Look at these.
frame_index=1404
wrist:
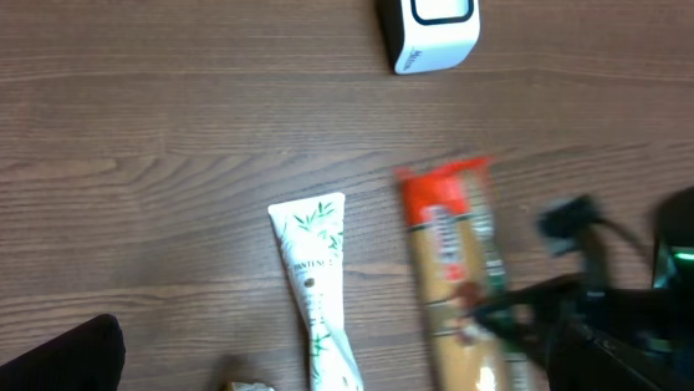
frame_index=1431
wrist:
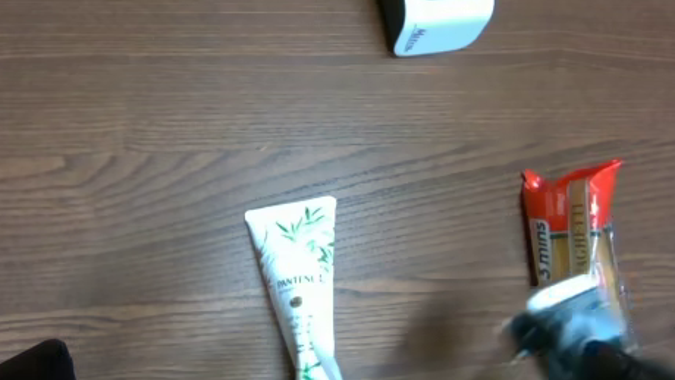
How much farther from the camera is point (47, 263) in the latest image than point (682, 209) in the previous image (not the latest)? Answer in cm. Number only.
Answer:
12.4
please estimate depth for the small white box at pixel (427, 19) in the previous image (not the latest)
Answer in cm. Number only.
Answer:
41.8
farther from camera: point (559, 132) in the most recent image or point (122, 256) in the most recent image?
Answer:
point (559, 132) in the most recent image
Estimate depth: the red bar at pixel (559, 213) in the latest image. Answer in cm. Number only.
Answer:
41.7
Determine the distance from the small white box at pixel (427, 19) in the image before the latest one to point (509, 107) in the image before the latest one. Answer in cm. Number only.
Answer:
16.0
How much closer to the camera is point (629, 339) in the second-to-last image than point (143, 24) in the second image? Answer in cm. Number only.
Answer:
14.8
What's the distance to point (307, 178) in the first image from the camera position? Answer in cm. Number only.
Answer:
42.2
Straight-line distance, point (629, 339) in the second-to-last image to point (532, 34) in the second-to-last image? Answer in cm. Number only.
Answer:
40.4
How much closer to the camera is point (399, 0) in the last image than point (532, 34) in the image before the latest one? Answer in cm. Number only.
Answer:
10.3
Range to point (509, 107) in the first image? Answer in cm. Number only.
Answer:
50.1
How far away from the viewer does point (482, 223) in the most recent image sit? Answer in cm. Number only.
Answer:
45.8
